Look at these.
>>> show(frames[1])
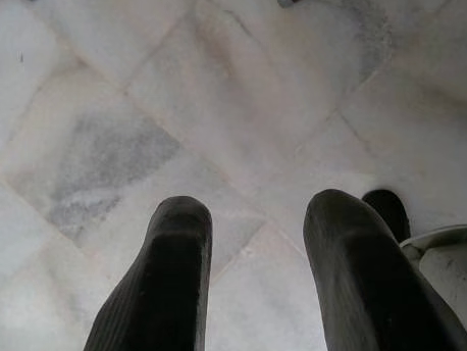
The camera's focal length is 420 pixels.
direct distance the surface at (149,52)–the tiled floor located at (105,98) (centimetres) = 10.6
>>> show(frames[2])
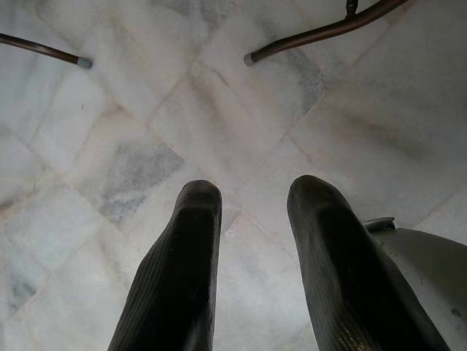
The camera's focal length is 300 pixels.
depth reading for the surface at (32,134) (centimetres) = 83.1
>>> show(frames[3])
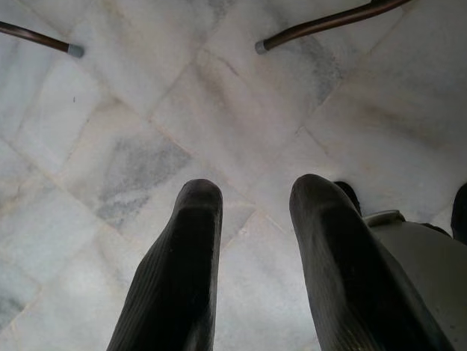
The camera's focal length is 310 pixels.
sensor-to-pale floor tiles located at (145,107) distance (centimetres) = 70.1
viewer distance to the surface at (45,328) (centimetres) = 76.5
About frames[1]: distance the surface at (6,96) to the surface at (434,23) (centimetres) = 71.5
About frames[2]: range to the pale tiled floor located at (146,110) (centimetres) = 74.2
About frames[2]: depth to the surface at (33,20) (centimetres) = 83.1
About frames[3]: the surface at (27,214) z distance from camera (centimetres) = 76.2
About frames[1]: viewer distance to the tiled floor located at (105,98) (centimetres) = 69.8
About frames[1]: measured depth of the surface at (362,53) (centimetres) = 64.1
